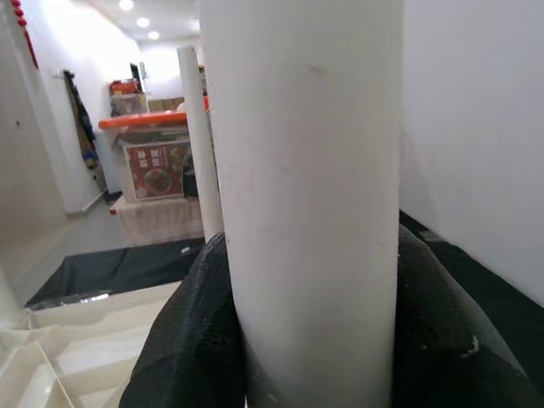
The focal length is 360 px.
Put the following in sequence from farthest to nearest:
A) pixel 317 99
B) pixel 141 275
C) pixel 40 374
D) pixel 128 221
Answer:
1. pixel 128 221
2. pixel 141 275
3. pixel 40 374
4. pixel 317 99

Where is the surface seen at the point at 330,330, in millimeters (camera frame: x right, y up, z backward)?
(10, -21, -57)

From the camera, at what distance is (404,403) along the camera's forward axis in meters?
0.065

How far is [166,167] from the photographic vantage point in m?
1.219

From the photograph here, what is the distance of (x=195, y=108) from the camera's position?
483 mm

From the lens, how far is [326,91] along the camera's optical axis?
59 millimetres

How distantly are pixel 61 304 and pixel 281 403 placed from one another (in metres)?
0.659

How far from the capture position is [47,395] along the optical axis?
1.387 feet

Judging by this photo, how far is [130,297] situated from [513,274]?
0.654m

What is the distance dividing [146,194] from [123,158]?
147mm

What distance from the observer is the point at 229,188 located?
0.060 m

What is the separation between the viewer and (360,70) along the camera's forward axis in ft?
0.197

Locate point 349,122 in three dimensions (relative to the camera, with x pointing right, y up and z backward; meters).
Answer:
(0.013, 0.014, -0.059)

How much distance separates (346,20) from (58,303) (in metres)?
0.706

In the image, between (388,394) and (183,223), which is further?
(183,223)

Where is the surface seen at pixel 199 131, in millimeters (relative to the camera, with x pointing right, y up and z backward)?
(-100, 101, -495)

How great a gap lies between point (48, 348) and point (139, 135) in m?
0.821

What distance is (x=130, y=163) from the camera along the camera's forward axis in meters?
1.207

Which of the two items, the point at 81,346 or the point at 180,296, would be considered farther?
the point at 81,346

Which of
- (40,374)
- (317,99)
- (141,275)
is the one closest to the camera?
(317,99)

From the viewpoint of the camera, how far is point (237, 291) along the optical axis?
0.208ft

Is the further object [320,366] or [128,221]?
[128,221]

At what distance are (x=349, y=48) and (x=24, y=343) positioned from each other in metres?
0.642
